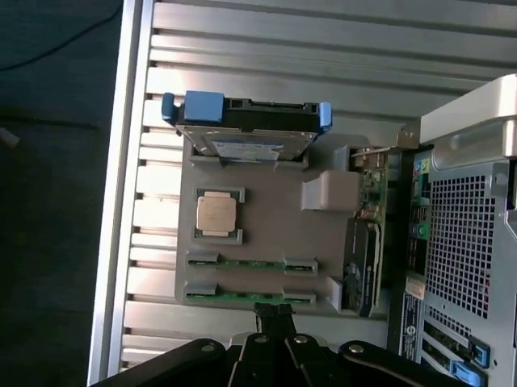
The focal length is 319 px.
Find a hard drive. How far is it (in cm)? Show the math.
Location: (245, 133)
Opposite edges: (166, 121), (319, 135)
Size in the image = √((319 - 166)² + (135 - 121)²) = 154 px
Actual size ≈ 11.0 cm
Depth = focal length · actual size / size in the image = 319 · 11.0 / 154 = 22.8 cm
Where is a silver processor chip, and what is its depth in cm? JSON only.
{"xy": [216, 213], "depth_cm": 35.4}
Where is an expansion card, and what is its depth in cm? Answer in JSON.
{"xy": [363, 242], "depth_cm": 30.2}
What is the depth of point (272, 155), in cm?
31.3
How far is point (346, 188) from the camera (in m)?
0.23
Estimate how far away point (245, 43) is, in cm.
38.4
